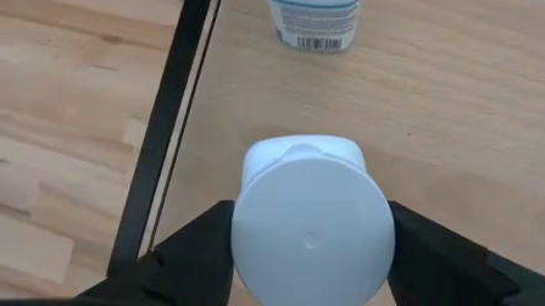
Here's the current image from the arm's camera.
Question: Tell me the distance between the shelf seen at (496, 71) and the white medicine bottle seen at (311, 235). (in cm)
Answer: 13.8cm

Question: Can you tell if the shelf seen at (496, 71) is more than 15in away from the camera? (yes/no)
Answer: no

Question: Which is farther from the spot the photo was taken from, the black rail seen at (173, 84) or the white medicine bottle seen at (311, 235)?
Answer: the black rail

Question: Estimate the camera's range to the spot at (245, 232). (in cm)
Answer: 9.7cm

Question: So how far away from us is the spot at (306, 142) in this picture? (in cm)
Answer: 11.3cm

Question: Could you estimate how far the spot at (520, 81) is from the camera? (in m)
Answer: 0.178m

